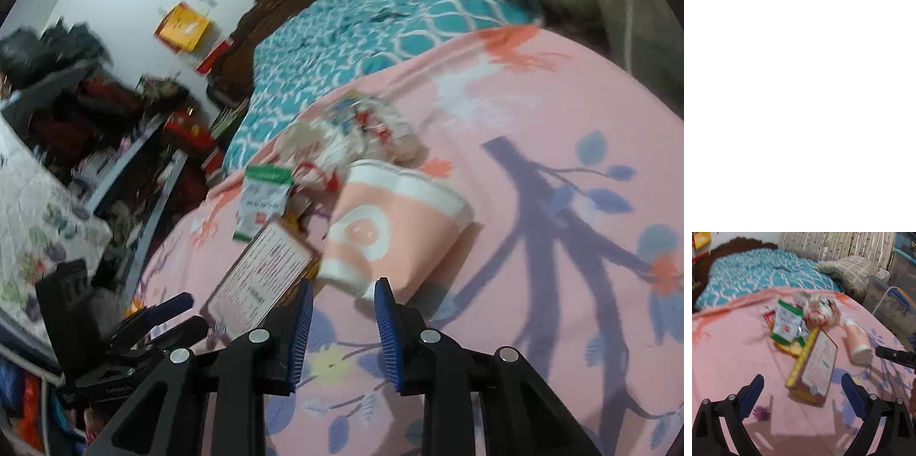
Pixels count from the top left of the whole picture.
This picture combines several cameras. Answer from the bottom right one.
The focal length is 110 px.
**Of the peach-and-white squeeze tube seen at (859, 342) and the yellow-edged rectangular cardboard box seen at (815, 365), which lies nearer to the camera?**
the yellow-edged rectangular cardboard box

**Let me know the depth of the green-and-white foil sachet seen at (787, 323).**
approx. 20.8 cm

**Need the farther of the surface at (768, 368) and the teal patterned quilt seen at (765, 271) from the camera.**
the teal patterned quilt seen at (765, 271)

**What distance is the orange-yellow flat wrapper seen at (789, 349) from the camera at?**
approx. 19.8 cm

